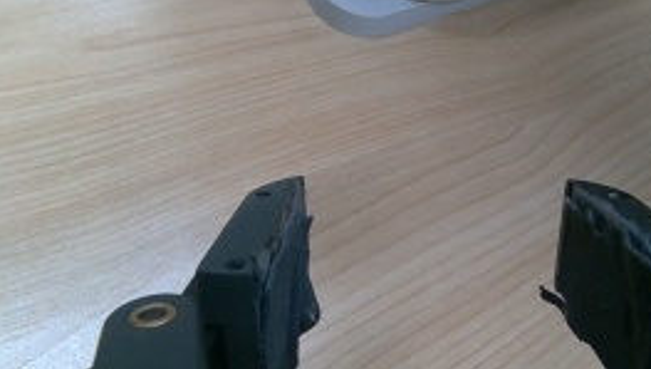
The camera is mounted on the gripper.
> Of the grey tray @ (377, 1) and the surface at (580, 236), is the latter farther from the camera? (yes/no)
No
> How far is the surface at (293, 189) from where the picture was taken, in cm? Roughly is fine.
10cm
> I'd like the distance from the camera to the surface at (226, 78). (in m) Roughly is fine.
0.21m
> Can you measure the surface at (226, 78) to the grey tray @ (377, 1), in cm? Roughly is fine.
7cm
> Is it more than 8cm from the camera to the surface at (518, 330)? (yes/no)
Yes
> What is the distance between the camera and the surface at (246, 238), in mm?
84mm
